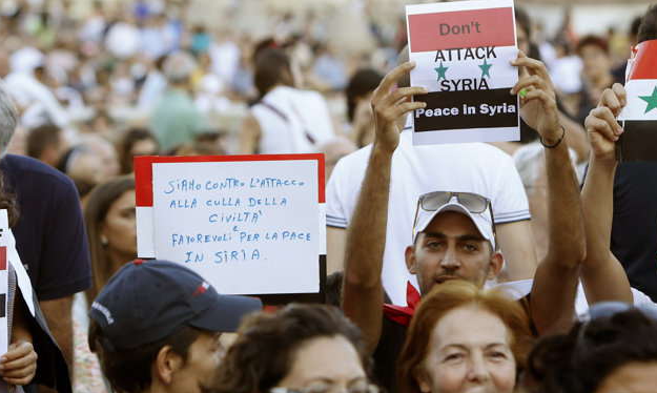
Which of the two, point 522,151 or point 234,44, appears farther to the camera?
point 234,44

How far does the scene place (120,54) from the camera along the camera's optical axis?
191 ft

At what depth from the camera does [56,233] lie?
10.9 m

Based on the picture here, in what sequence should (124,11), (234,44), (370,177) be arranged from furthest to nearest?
(124,11) → (234,44) → (370,177)

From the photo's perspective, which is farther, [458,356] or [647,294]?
[647,294]

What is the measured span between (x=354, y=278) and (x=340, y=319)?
6.25ft

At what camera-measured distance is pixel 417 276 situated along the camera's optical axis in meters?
10.5

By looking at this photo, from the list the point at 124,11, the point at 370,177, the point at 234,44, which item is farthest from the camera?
the point at 124,11

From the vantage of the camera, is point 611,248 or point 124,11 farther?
point 124,11

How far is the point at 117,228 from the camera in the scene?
1434 cm

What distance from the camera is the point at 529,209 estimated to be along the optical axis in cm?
1253

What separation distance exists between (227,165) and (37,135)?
8.84 meters

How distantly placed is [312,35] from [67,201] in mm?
55699

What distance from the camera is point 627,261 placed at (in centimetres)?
1238

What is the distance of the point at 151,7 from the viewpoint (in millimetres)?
75358

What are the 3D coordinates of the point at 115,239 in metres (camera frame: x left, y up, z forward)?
(1.01, -0.20, 14.37)

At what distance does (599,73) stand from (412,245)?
48.9 ft

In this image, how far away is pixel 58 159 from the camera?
19.0m

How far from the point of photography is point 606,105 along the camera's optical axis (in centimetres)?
1044

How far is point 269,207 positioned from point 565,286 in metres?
1.41

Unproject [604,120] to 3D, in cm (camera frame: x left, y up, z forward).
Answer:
(-94, 26, 1035)

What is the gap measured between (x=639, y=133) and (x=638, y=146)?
44 millimetres

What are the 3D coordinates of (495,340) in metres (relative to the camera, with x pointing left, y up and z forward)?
(-0.48, -0.41, 8.71)
